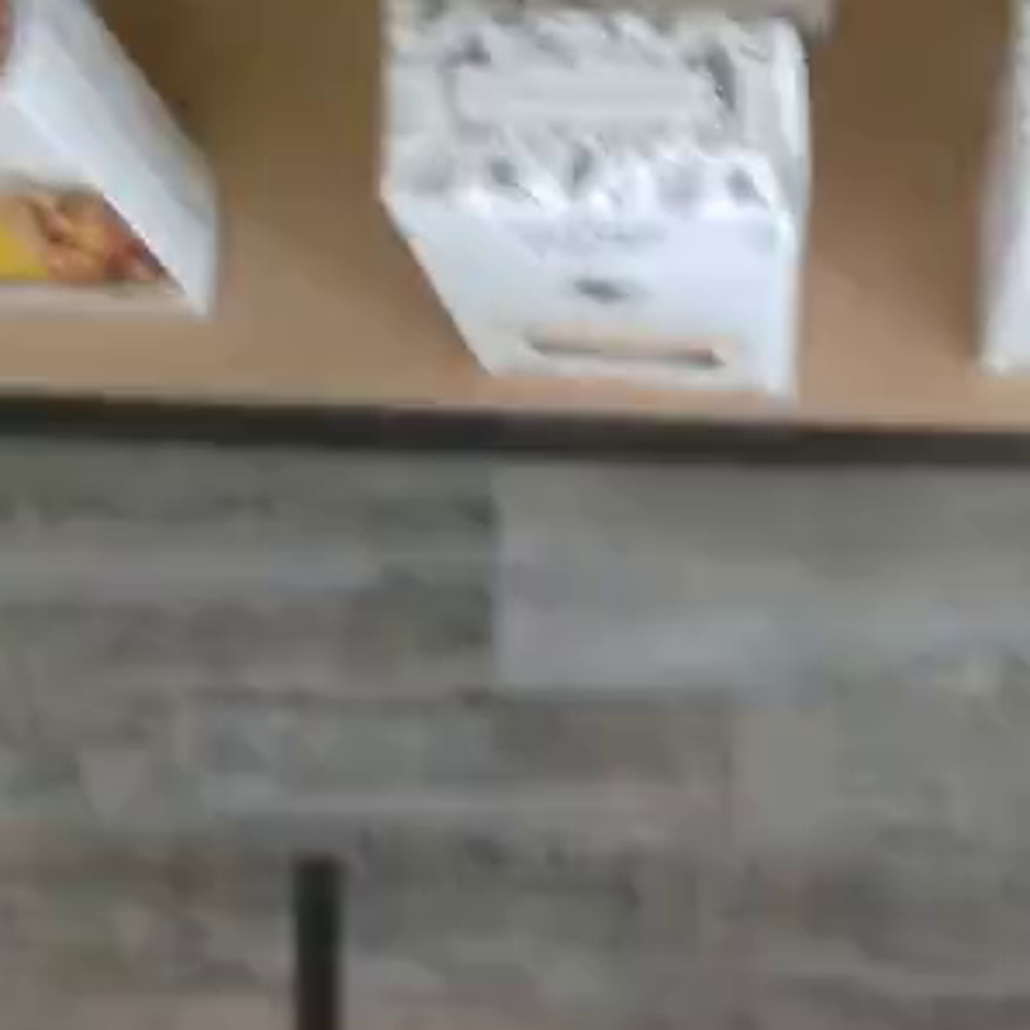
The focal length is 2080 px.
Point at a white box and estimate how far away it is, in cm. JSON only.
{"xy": [596, 171], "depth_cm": 61.8}
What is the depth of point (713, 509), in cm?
86.9
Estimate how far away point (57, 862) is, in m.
0.855
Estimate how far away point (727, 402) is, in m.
0.797
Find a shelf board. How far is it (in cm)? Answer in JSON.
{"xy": [333, 326], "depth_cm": 80.1}
